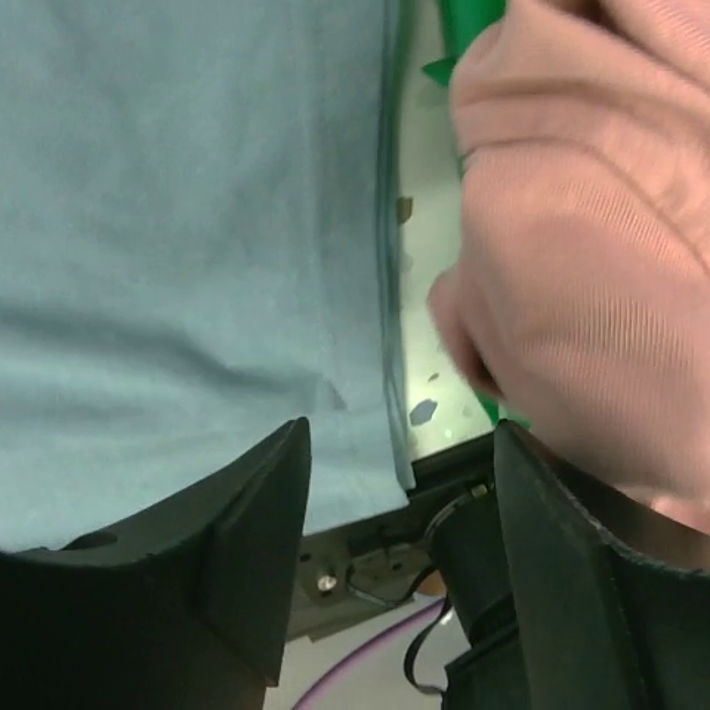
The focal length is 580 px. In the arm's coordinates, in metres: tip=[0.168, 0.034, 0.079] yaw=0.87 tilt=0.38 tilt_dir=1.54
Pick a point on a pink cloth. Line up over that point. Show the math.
Pink cloth: pixel (656, 287)
Where the gripper would land: (338, 291)
Gap right in the picture ≈ 0.033 m
Gap up in the picture ≈ 0.057 m
Picture right, in the arm's axes = (cos(yaw), sin(yaw)) = (cos(0.87), sin(0.87)) = (0.645, 0.764)
Picture up, in the arm's axes = (-sin(yaw), cos(yaw)) = (-0.764, 0.645)
Move = gap right × picture right + gap up × picture up = 0.033 × (0.645, 0.764) + 0.057 × (-0.764, 0.645) = (-0.022, 0.062) m
Target = tip + move = (0.168, 0.034) + (-0.022, 0.062) = (0.146, 0.096) m
Distance to move = √((-0.022)² + 0.062²) = 0.066 m
Lined up before moving (within 0.02 m)? 0.066 ≥ 0.02, so no
